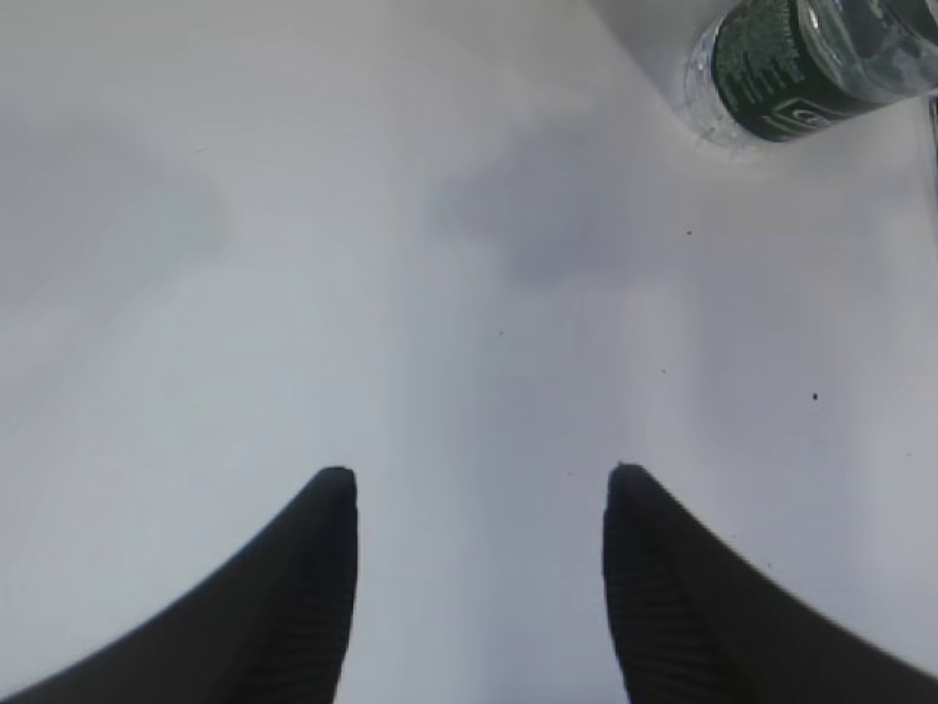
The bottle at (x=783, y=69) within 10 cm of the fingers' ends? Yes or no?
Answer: No.
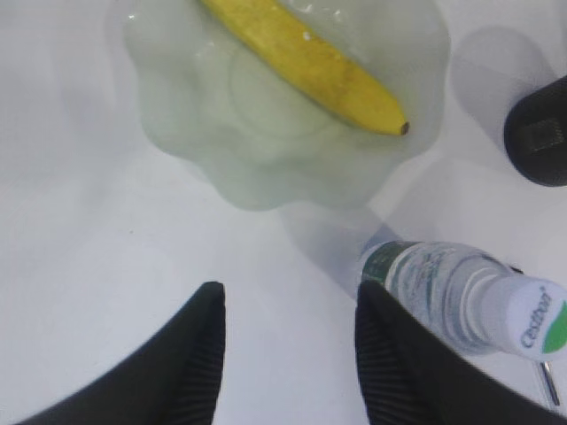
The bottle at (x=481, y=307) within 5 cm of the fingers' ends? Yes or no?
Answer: No.
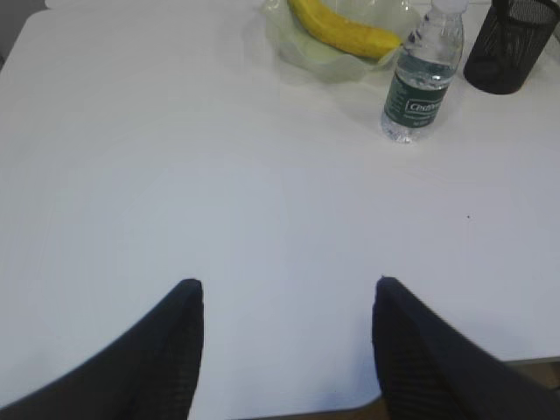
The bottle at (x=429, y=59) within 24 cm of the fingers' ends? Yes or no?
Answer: No.
